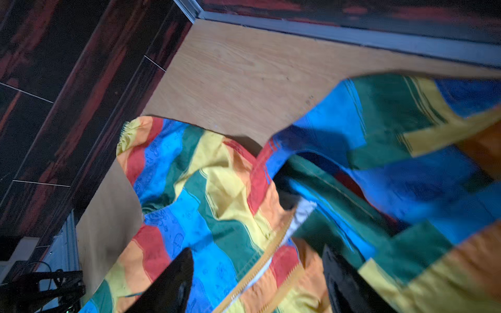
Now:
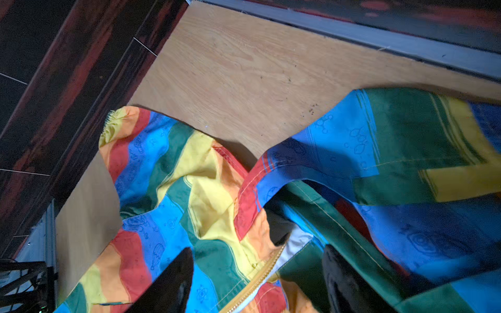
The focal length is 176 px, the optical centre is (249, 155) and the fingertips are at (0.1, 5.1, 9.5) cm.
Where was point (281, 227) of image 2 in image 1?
[288, 200]
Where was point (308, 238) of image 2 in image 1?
[312, 207]
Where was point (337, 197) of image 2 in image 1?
[333, 168]
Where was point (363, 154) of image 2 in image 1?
[353, 130]
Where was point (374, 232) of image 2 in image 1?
[366, 191]
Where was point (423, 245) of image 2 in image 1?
[405, 193]
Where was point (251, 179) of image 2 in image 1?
[261, 160]
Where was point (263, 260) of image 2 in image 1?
[275, 230]
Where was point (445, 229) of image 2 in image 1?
[421, 178]
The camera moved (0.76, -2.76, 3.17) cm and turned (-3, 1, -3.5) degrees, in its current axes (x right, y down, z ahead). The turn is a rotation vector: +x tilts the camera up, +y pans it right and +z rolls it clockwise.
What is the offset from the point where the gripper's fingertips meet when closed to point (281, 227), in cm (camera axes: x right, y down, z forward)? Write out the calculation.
In image 1: (288, 200)
Lens distortion: small
Without the rotation = (288, 200) rotated by (3, -1, 3.5) degrees = (282, 192)
Parallax in y = 192 - 227 = -35 px
Pixels from centre = 192 - 155 = 37 px
Depth = (focal length * move down - pixels from centre * move ahead) / parallax = (176 * (-2.76) - 37 * 3.17) / (-35) = (-485.76 - 117.29) / (-35) = -603.05 / (-35) = 17.2 cm
Right of the camera ~ 3.1 cm
Down from the camera ~ 6.6 cm
Offset = (right, down, depth) - fingertips = (3.1, 6.6, 17.2) - (0.1, 5.1, 9.5) = (3.0, 1.5, 7.7) cm
If I closed now, would that point be between the fingertips? no
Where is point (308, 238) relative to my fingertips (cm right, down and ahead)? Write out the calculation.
In image 1: (312, 207)
Lens distortion: small
Without the rotation = (312, 207) rotated by (3, -1, 3.5) degrees = (305, 200)
Parallax in y = 200 - 238 = -38 px
Pixels from centre = 200 - 155 = 45 px
Depth = (focal length * move down - pixels from centre * move ahead) / parallax = (176 * (-2.76) - 45 * 3.17) / (-38) = (-485.76 - 142.65) / (-38) = -628.41 / (-38) = 16.5 cm
Right of the camera ~ 5.6 cm
Down from the camera ~ 7.3 cm
Offset = (right, down, depth) - fingertips = (5.6, 7.3, 16.5) - (0.1, 5.1, 9.5) = (5.5, 2.2, 7.0) cm
If I closed now, would that point be between the fingertips? no
